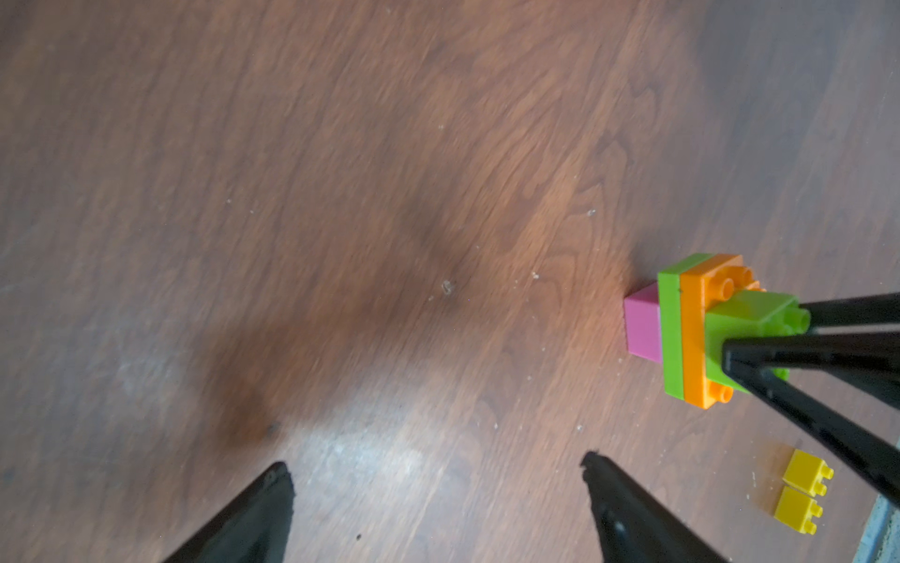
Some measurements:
Operator: Is 10 cm forward too far, in the sense that the gripper's fingertips would go past the orange brick at x=710, y=282? (Y/N)
Robot: Y.
Operator: The orange brick at x=710, y=282 to the right of the gripper? (Y/N)
Robot: Y.
Operator: Should the gripper go down or up in the frame to widen its gap from the orange brick at x=710, y=282?
Robot: Down.
Operator: In the frame, is the pink brick at x=642, y=303 left or right of the gripper jaws?
Robot: Right.
